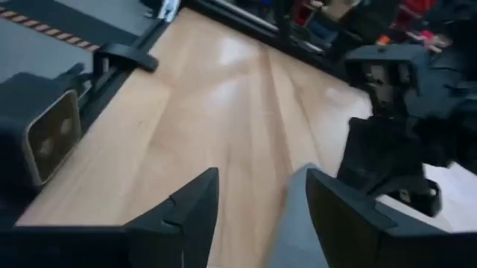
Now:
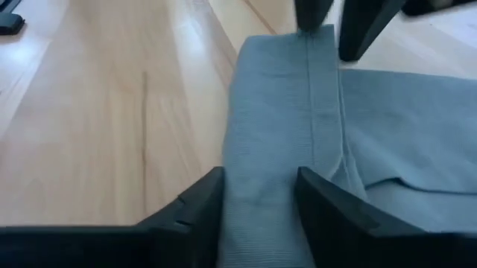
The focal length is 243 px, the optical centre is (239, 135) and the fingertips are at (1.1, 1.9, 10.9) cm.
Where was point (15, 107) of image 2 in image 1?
[149, 136]
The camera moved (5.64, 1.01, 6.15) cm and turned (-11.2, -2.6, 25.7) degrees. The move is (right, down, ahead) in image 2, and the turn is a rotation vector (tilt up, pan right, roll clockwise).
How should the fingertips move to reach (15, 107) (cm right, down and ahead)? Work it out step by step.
Match in image 1: (149, 136)
Lens distortion: small
Corrected for the turn = (149, 136) rotated by (11.2, 2.6, -25.7) degrees = (160, 126)
Shift in x = 160 - 15 = 145 px
Pixels from centre = 160 - 239 = -79 px
Depth = (focal length · move right - pixels from centre · move ahead) / shift = (243 · 5.64 - (-79) · 6.15) / 145 = (1370.52 - (-485.85)) / 145 = 1856.37 / 145 = 12.8 cm
Right of the camera ≈ -12.0 cm
Down from the camera ≈ -1.5 cm
From the fingertips = (right, down, depth) - fingertips = (-12.0, -1.5, 12.8) - (1.1, 1.9, 10.9) = (-13.1, -3.4, 1.9) cm
If I closed now, would that point be between the fingertips? no
